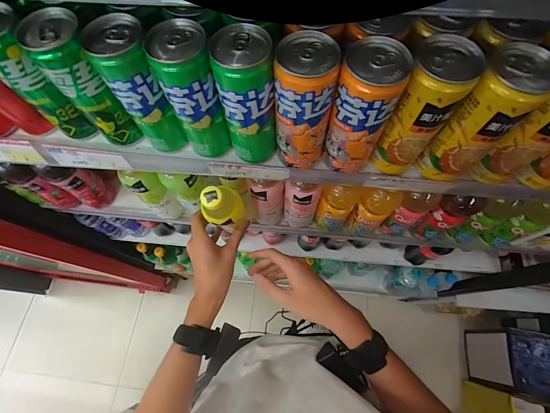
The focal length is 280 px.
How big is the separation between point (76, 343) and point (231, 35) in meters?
2.036

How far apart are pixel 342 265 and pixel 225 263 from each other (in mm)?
793

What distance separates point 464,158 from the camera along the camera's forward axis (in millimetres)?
295

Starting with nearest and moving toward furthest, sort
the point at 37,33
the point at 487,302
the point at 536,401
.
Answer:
the point at 37,33 < the point at 536,401 < the point at 487,302

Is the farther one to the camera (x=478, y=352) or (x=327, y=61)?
(x=478, y=352)

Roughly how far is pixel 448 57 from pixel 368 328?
32.1cm

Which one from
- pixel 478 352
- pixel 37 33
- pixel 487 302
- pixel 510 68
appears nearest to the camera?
pixel 510 68

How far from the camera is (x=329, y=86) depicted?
241mm

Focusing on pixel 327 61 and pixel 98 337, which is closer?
pixel 327 61

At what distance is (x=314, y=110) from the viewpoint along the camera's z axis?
0.843ft

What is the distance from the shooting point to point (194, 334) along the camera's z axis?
39.6cm

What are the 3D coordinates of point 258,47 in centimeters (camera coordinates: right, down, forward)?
(-1.4, -13.5, 24.0)

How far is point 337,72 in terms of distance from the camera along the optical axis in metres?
0.235

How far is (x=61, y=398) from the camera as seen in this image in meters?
1.602

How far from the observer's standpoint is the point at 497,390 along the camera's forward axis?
109.7cm

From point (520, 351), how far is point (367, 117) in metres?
1.349

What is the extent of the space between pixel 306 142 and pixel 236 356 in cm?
41.2

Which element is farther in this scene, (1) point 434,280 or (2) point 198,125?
(1) point 434,280

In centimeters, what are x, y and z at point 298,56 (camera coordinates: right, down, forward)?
(2.0, -12.5, 23.5)

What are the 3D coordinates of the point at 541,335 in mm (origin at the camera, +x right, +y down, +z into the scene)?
(1037, 503, 1099)

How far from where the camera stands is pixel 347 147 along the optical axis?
11.73 inches

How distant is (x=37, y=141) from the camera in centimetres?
36.3

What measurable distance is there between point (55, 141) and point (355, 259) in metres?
0.762
